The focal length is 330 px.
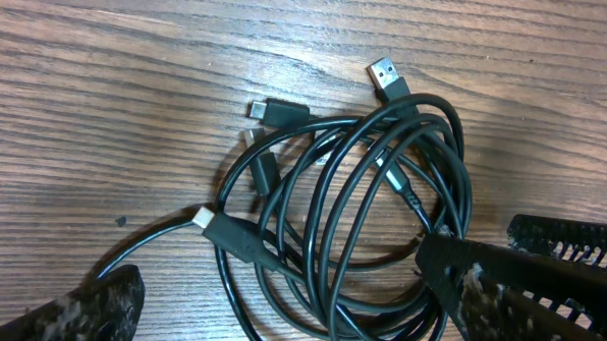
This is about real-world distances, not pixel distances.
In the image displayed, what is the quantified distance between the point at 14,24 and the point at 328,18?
129 millimetres

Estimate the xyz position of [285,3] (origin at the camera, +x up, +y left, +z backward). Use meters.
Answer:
(0.078, 0.008, -0.153)

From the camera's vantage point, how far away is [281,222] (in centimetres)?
14.9

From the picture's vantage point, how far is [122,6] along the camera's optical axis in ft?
0.446

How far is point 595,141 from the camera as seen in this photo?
0.221 m

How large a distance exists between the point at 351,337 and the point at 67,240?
145mm

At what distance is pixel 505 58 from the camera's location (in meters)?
0.191

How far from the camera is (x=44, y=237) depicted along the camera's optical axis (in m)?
0.141

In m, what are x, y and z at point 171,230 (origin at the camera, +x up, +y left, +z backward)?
(-0.028, 0.061, -0.153)

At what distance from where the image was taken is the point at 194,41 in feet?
0.477

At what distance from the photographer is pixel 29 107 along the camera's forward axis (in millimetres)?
133

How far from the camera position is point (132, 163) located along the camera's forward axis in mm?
146

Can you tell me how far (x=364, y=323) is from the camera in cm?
18.4

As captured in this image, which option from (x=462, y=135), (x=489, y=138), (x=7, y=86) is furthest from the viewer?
(x=489, y=138)

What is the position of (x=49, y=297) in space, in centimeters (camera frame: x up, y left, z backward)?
(-5.6, 11.2, -14.5)

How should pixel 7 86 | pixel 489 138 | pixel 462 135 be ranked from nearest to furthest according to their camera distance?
1. pixel 7 86
2. pixel 462 135
3. pixel 489 138

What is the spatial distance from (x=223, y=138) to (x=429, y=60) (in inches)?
4.60

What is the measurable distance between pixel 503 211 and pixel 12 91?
26.1 centimetres

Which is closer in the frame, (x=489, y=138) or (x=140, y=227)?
(x=140, y=227)

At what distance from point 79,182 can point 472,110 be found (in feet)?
0.668

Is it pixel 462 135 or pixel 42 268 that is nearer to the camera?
pixel 42 268

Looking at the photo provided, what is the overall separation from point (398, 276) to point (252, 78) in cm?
13.8

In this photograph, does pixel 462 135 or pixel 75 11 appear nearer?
pixel 75 11
